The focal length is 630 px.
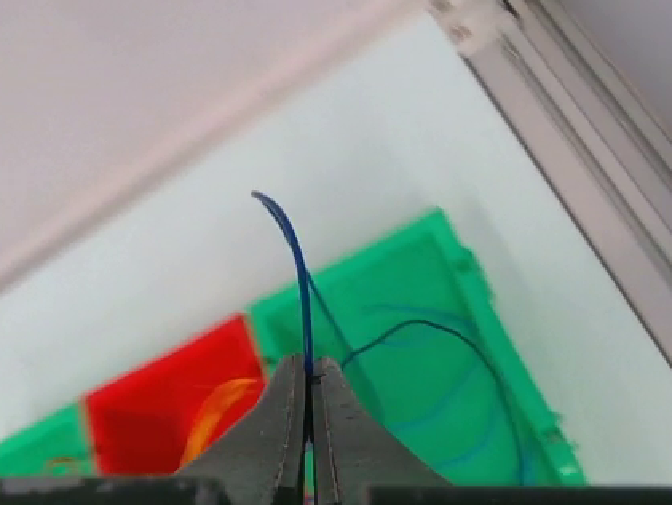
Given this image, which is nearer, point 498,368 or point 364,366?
point 498,368

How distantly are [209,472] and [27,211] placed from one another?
49.1 cm

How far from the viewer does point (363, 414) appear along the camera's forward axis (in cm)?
10.2

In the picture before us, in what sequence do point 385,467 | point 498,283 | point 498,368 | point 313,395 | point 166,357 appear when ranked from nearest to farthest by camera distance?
1. point 385,467
2. point 313,395
3. point 498,368
4. point 166,357
5. point 498,283

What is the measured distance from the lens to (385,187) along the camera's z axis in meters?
0.426

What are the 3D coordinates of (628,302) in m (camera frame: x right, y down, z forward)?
(0.169, 0.029, 0.365)

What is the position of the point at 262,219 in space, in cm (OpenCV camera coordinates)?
(-5.4, -2.3, 45.5)

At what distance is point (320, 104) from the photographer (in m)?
0.468

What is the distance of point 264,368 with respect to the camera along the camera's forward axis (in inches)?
12.96

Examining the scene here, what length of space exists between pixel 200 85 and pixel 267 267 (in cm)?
14.8

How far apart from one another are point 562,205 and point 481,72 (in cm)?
11.9

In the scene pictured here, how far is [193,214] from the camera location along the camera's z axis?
480mm

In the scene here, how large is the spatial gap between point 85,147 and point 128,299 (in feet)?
0.393

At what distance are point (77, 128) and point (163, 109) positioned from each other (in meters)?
0.064

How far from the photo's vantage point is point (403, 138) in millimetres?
434

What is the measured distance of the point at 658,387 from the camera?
331mm

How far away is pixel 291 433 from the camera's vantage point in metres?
0.093

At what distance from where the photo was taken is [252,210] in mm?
461

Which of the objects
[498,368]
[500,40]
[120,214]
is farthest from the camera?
[120,214]

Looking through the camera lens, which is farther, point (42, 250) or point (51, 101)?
point (42, 250)

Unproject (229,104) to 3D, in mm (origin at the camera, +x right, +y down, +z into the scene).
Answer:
(-84, -116, 498)

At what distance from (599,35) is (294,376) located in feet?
1.252

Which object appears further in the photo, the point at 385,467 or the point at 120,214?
the point at 120,214
